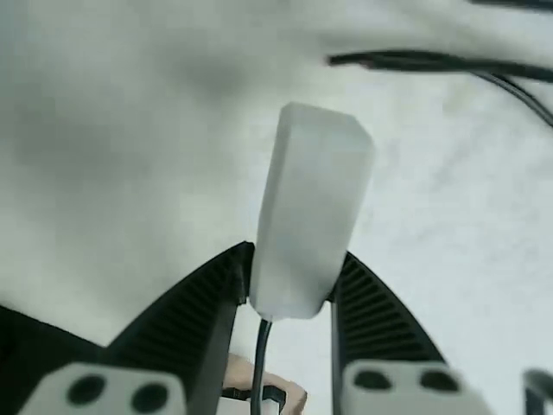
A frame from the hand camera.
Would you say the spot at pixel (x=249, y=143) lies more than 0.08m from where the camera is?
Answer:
Yes.
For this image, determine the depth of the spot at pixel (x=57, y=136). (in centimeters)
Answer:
It's 16.6cm away.
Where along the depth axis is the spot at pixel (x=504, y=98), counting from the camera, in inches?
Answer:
That's 5.5in.
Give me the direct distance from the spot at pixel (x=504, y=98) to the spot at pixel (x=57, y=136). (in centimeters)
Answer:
It comes to 17.4cm.
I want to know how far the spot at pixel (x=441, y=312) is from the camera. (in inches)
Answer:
Close to 8.3in.
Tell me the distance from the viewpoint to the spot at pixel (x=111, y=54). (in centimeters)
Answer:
About 14.2cm from the camera.
